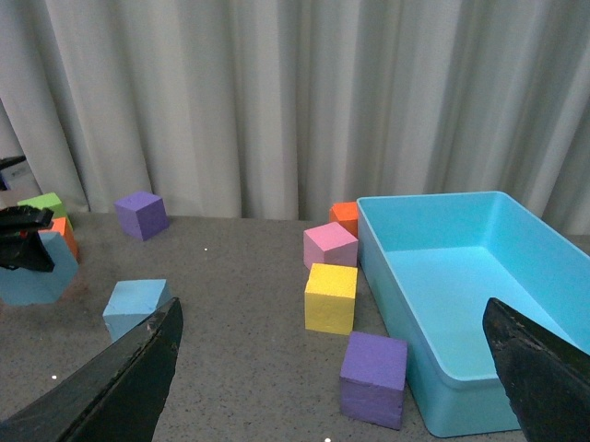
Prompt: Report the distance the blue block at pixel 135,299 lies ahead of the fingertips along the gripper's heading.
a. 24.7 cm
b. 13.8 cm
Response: a.

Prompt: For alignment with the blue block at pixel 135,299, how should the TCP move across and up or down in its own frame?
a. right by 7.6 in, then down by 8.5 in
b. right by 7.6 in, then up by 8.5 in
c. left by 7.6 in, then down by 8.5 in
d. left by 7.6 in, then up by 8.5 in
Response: c.

